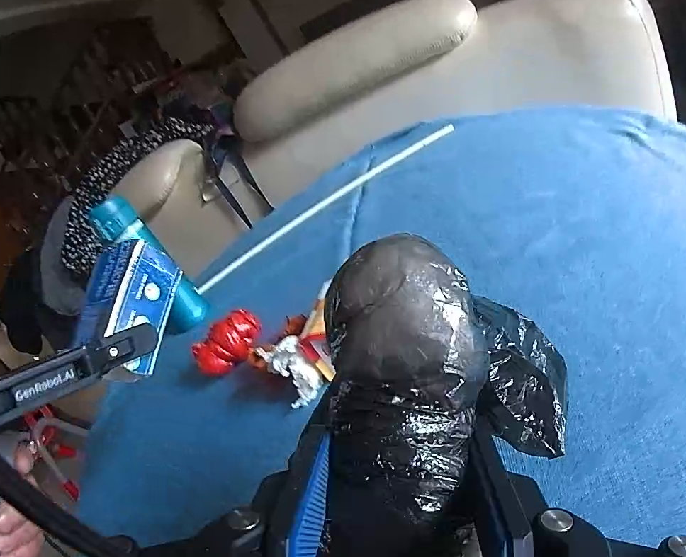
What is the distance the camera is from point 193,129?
3.529ft

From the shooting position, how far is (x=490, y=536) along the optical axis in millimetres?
73

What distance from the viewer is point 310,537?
81mm

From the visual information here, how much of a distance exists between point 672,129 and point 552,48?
0.362 metres

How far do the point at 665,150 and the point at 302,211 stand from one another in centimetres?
57.2

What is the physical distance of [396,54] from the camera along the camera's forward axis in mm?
718

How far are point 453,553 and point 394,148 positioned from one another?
0.764 m

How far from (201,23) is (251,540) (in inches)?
214.38

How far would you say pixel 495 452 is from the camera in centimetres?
9.5

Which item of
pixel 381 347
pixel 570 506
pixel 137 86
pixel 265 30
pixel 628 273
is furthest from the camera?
pixel 265 30

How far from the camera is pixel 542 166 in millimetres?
466

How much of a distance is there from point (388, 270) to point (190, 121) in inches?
44.70

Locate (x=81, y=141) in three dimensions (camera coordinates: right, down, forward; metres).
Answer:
(-2.157, -1.161, 2.985)

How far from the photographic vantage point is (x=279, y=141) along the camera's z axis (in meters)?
0.870

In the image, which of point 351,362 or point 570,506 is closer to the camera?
point 351,362

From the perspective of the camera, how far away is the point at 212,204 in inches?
38.20

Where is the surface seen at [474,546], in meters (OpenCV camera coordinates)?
(0.030, 0.064, 0.087)

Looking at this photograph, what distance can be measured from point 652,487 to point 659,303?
0.134 m

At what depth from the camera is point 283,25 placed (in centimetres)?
419.5

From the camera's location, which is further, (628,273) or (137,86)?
(137,86)

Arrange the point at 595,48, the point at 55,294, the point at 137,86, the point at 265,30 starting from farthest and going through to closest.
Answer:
the point at 265,30 > the point at 137,86 > the point at 55,294 > the point at 595,48

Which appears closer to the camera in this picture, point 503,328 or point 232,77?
point 503,328

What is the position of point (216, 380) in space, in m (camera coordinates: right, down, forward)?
(-0.140, 0.109, 0.454)
